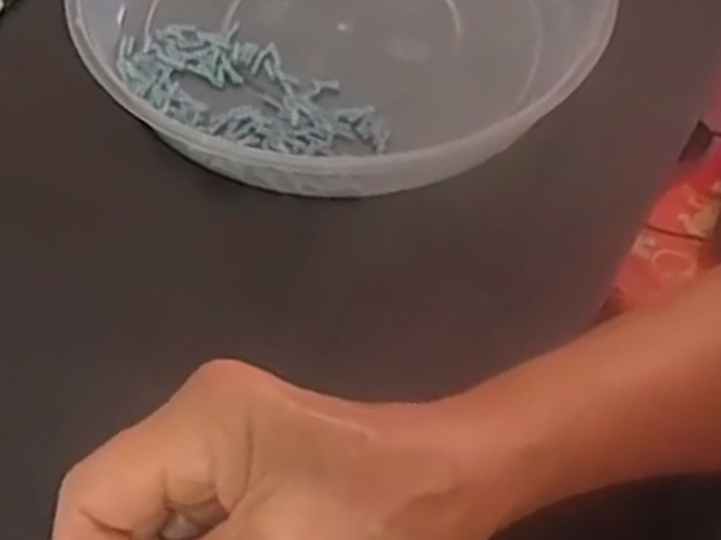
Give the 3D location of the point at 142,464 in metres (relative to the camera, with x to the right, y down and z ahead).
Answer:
(-0.052, 0.047, 0.234)

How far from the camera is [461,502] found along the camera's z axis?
0.808 feet

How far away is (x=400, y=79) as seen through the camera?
0.454m

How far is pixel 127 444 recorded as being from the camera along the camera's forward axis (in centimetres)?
23.7

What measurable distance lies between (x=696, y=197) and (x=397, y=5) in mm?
432

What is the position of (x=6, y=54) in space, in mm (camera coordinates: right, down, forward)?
(-162, -98, 453)

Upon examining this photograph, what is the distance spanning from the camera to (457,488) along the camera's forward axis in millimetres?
245

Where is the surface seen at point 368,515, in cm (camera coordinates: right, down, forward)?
(0.2, 5.9, 23.7)

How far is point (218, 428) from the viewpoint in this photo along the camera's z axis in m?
0.237

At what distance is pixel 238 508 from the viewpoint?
0.789ft

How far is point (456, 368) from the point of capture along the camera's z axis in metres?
0.391

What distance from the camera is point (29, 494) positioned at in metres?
0.340

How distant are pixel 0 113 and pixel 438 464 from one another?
0.907 ft

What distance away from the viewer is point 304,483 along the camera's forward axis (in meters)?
0.235
